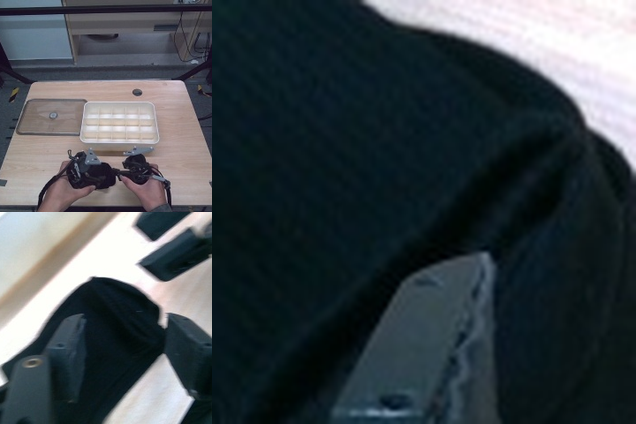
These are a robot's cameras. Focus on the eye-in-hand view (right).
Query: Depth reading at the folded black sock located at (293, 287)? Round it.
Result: approx. 17cm
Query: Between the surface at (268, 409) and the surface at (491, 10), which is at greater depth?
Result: the surface at (491, 10)
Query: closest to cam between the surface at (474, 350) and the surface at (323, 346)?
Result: the surface at (474, 350)
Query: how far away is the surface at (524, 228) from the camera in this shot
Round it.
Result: approx. 16cm
